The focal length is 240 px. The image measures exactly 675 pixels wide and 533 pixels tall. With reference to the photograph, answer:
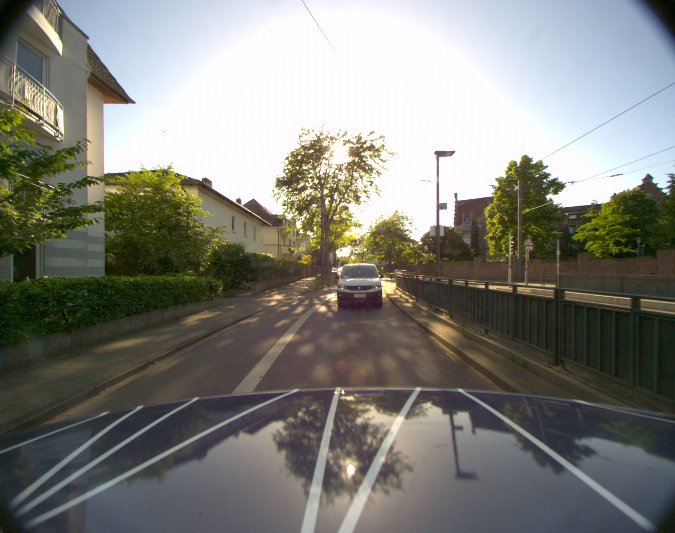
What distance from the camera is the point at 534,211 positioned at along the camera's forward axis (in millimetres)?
27076

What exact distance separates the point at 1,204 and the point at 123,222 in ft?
31.4

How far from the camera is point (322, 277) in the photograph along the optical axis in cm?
2379

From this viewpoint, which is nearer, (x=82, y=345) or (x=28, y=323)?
(x=28, y=323)

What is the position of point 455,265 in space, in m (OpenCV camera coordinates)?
(15.00, -0.44, 30.44)

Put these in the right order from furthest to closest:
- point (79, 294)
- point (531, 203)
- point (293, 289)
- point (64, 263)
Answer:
point (531, 203) → point (293, 289) → point (64, 263) → point (79, 294)

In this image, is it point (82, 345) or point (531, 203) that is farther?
point (531, 203)

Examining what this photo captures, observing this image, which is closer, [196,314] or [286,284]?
[196,314]

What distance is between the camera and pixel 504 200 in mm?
29882

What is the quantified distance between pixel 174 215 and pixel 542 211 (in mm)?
36081

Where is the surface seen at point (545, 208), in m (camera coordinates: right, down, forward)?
(23.56, -6.97, 27.07)

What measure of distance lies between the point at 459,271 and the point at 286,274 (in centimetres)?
2199

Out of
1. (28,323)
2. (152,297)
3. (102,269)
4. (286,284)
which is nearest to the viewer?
(28,323)

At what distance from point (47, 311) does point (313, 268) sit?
3768 centimetres

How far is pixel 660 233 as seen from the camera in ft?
58.6

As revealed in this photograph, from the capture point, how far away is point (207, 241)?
14.7 meters

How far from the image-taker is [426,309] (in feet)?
24.8

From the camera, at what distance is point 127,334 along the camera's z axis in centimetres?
530

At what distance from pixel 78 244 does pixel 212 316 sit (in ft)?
17.1

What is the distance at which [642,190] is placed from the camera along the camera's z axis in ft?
200

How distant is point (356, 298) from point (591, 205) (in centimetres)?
10032

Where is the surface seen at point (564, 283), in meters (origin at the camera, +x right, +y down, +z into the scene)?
(13.22, 0.81, 13.86)

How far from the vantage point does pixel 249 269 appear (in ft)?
44.0
